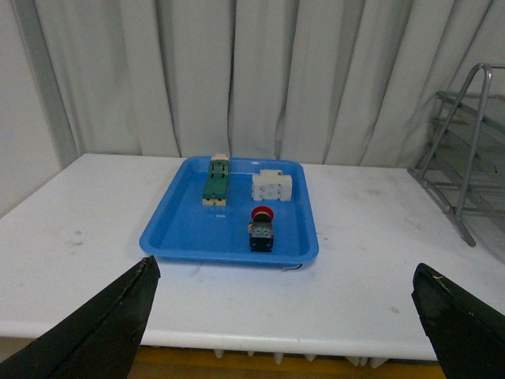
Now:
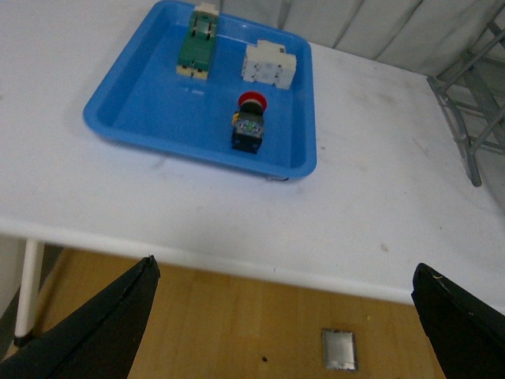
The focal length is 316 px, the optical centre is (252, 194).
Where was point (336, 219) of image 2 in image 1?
[346, 293]
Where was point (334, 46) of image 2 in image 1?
[323, 163]
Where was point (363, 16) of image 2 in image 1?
[337, 137]
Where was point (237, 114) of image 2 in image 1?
[251, 224]
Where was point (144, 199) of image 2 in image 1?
[187, 298]
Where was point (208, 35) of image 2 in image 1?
[223, 174]
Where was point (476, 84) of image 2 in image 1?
[443, 166]
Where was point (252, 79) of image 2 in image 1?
[260, 198]
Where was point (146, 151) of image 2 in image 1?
[185, 263]
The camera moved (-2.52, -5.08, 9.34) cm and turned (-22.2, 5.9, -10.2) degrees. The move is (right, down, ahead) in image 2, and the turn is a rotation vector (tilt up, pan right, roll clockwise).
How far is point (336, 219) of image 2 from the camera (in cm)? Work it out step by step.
In image 1: (346, 293)
Lens distortion: small
Corrected for the turn = (346, 293) rotated by (22.2, -5.9, 10.2) degrees = (301, 178)
Disparity in y = 178 - 219 = -41 px
Pixels from centre = 178 - 194 = -16 px
Depth = (focal length * move down - pixels from centre * move ahead) / disparity = (316 * (-5.08) - (-16) * 9.34) / (-41) = (-1605.28 - (-149.44)) / (-41) = -1455.84 / (-41) = 35.5 cm
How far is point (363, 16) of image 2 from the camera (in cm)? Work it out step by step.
In image 1: (337, 137)
Lens distortion: small
Corrected for the turn = (337, 137) rotated by (22.2, -5.9, 10.2) degrees = (334, 14)
Disparity in x = 334 - 363 = -29 px
Pixels from centre = 334 - 252 = 82 px
Depth = (focal length * move right - pixels from centre * move ahead) / disparity = (316 * (-2.52) - 82 * 9.34) / (-29) = (-796.32 - 765.88) / (-29) = -1562.2 / (-29) = 53.9 cm
